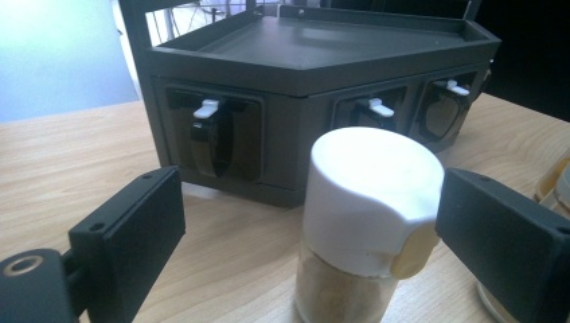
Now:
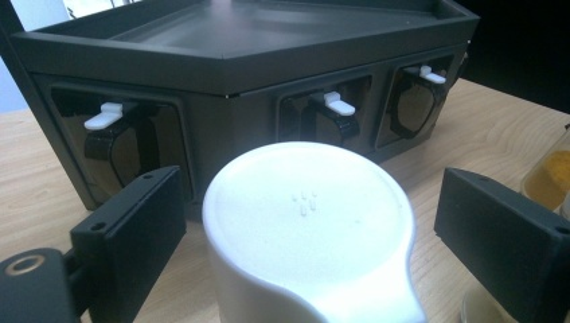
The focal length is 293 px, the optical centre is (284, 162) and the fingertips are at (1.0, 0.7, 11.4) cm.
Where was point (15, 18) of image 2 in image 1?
[148, 38]
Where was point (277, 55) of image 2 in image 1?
[337, 68]
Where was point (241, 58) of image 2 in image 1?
[312, 69]
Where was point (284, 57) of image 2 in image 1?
[342, 69]
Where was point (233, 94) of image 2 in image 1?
[303, 96]
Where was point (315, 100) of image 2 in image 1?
[361, 104]
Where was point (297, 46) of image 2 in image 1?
[354, 61]
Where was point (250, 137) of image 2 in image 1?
[311, 131]
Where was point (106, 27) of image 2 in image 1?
[197, 42]
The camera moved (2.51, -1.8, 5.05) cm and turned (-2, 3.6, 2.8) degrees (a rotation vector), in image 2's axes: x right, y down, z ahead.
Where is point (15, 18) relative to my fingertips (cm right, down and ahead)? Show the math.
Match in image 1: (148, 38)
Lens distortion: small
Without the rotation = (148, 38) rotated by (2, -3.6, -2.8) degrees = (116, 29)
Disparity in x = 116 - 15 = 101 px
Pixels from centre = 116 - 284 = -168 px
Depth = (focal length * move right - pixels from centre * move ahead) / disparity = (293 * 2.51 - (-168) * 5.05) / 101 = (735.43 - (-848.4)) / 101 = 1583.83 / 101 = 15.7 cm
Right of the camera = (x - centre x) * depth / focal length = (15 - 284) * 15.7 / 293 = -14.4 cm
Down from the camera = (y - centre y) * depth / focal length = (18 - 162) * 15.7 / 293 = -7.7 cm
Offset = (right, down, depth) - fingertips = (-14.4, -7.7, 15.7) - (1.0, 0.7, 11.4) = (-15.4, -8.4, 4.3) cm
Between the fingers? no
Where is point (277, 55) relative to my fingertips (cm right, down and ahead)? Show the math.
Match in image 1: (337, 68)
Lens distortion: small
Without the rotation = (337, 68) rotated by (2, -3.6, -2.8) degrees = (314, 55)
Disparity in x = 314 - 277 = 37 px
Pixels from centre = 314 - 284 = 30 px
Depth = (focal length * move right - pixels from centre * move ahead) / disparity = (293 * 2.51 - 30 * 5.05) / 37 = (735.43 - 151.5) / 37 = 583.93 / 37 = 15.8 cm
Right of the camera = (x - centre x) * depth / focal length = (277 - 284) * 15.8 / 293 = -0.4 cm
Down from the camera = (y - centre y) * depth / focal length = (55 - 162) * 15.8 / 293 = -5.8 cm
Offset = (right, down, depth) - fingertips = (-0.4, -5.8, 15.8) - (1.0, 0.7, 11.4) = (-1.4, -6.5, 4.4) cm
Between the fingers? no
